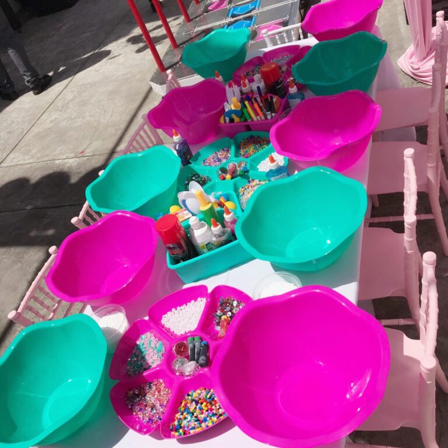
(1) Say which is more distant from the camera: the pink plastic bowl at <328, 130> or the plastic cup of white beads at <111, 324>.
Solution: The pink plastic bowl, I'd say.
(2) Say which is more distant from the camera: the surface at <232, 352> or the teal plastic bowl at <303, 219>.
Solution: The teal plastic bowl at <303, 219>, I'd say.
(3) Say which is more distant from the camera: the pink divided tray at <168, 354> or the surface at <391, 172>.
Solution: The surface at <391, 172>, I'd say.
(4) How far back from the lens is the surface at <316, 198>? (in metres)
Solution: It's roughly 1.377 metres from the lens.
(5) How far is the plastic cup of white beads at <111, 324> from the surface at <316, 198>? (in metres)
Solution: Around 0.533 metres, point to point.
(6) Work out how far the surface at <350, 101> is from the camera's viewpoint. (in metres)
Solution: Around 1.538 metres.
